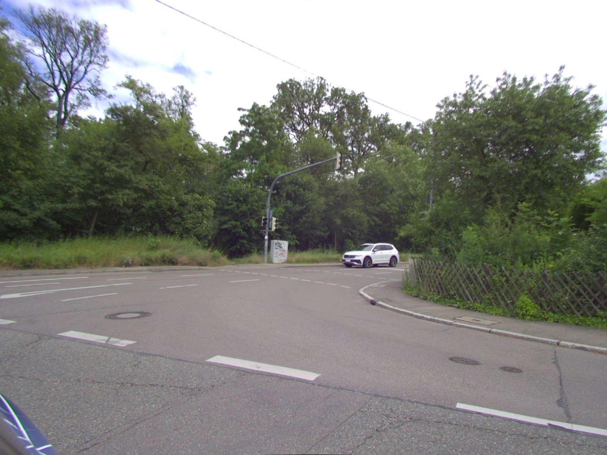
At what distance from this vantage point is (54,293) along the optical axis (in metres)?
10.6

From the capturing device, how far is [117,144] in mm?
21003

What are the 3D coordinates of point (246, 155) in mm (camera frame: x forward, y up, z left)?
(31545, 5812, 4720)

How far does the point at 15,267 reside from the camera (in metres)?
16.1

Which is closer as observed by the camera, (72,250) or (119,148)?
(72,250)

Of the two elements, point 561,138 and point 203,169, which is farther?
point 203,169

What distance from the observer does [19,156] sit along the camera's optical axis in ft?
65.9

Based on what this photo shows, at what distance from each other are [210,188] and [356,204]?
1406 cm

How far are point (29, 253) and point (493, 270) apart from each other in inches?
742

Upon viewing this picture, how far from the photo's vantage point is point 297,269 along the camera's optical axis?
23.1 metres

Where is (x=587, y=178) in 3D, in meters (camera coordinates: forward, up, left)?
(12.65, 1.63, -9.70)

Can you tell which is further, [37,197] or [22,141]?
[22,141]

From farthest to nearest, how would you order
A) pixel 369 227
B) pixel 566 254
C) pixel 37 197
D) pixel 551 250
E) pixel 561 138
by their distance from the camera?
pixel 369 227 > pixel 37 197 > pixel 561 138 > pixel 551 250 > pixel 566 254

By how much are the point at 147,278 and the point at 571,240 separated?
14.2 m

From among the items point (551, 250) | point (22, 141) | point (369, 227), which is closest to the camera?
point (551, 250)

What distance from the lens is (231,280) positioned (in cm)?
1549

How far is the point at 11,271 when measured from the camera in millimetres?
15749

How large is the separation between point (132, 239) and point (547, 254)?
68.2 feet

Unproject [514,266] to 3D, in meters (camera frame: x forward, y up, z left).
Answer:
(9.16, -0.92, -5.18)

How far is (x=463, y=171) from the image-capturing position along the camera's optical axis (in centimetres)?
1269

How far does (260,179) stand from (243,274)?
13227 mm

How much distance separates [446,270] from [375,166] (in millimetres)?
29779

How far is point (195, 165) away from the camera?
1067 inches
